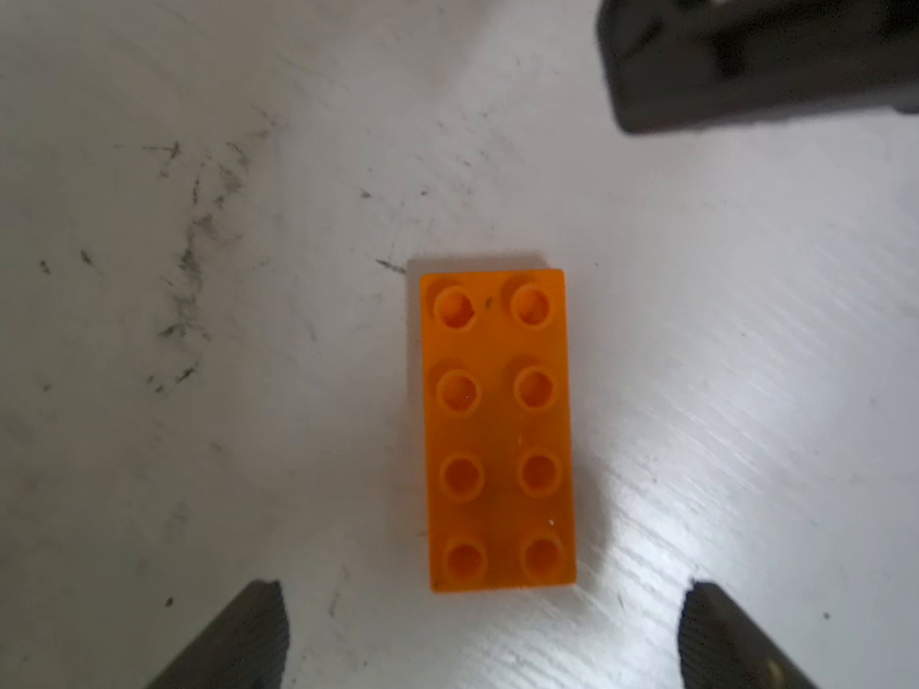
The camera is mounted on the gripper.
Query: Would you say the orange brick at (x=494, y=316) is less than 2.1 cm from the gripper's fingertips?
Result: no
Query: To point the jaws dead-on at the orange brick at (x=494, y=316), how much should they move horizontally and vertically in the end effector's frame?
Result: right 0.2 cm, up 3.9 cm
